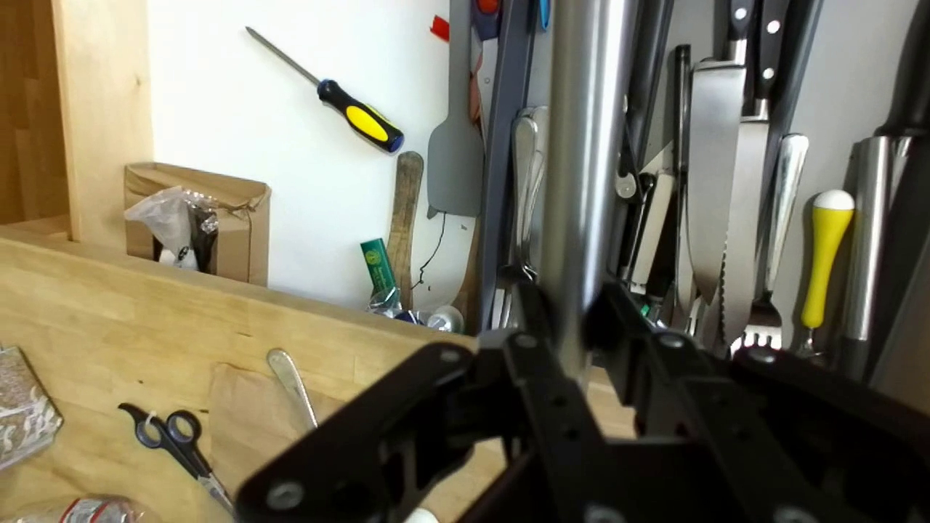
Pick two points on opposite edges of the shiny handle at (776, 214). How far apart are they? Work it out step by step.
True span ≈ 10.5 cm
Edges: (765, 260), (797, 134)
Span in pixels = √((797 - 765)² + (260 - 134)²) = 130 px
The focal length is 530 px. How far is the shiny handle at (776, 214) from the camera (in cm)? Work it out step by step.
Depth = focal length · true span / span in pixels = 530 · 10.5 / 130 = 42.8 cm
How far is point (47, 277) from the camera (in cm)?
42.6
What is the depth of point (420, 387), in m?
0.108
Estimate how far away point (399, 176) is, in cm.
53.0
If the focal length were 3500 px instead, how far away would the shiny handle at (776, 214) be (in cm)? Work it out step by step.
Depth = focal length · true span / span in pixels = 3500 · 10.5 / 130 = 282.7 cm
